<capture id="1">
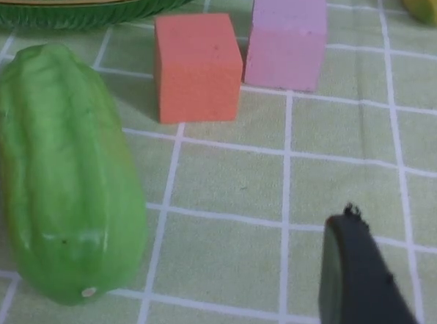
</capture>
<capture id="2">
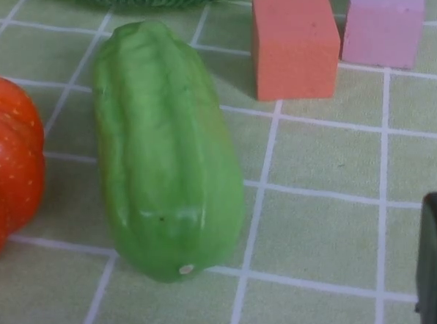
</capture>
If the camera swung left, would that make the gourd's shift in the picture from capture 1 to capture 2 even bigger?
Yes
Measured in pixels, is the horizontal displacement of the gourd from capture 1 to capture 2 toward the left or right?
Right
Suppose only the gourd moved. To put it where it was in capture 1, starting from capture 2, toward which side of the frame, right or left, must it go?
Left
